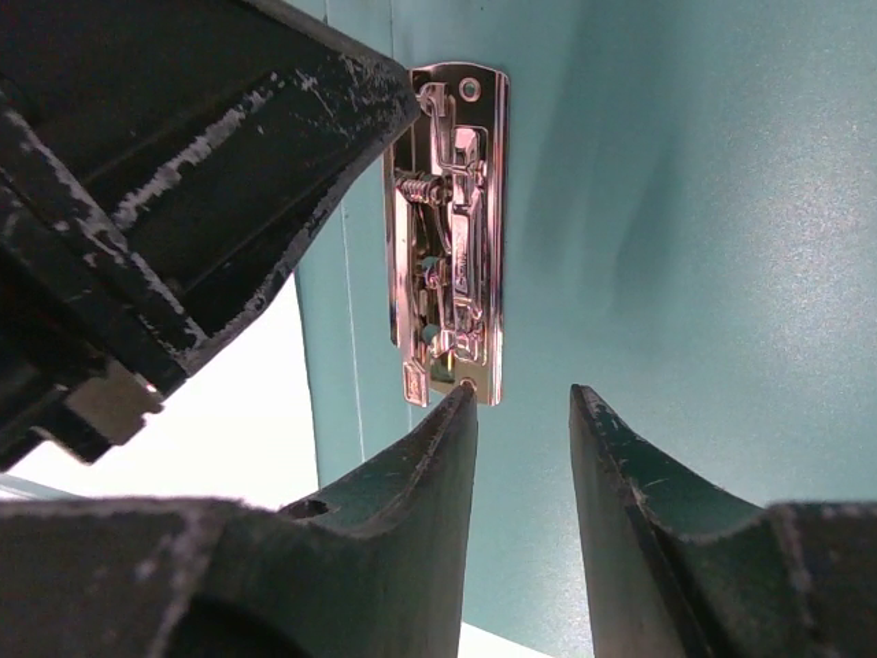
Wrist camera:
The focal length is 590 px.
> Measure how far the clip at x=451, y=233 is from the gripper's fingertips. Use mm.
49
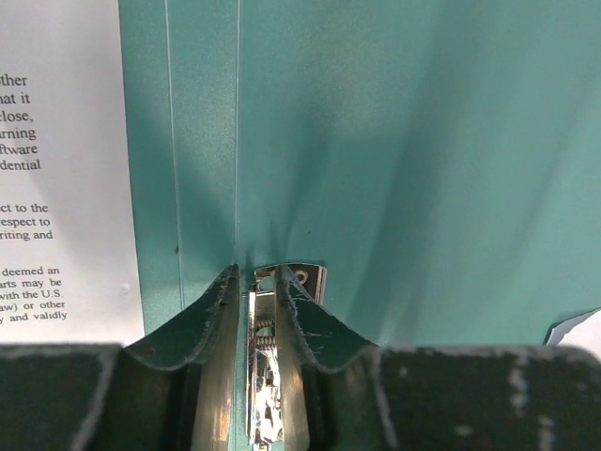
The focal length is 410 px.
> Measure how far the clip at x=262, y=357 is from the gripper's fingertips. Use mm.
37
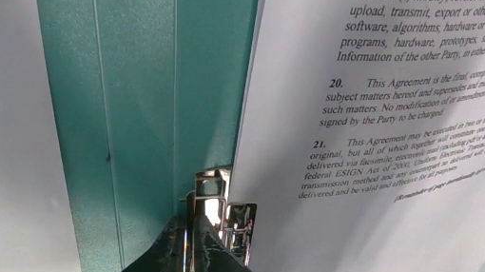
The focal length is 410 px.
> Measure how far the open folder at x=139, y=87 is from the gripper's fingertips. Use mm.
58
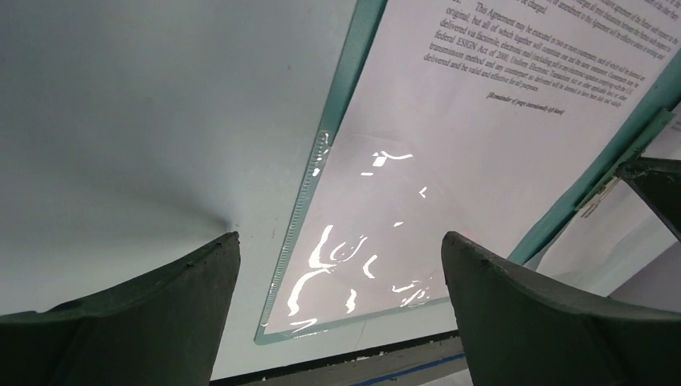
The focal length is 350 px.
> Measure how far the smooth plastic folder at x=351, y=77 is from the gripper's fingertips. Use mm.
66
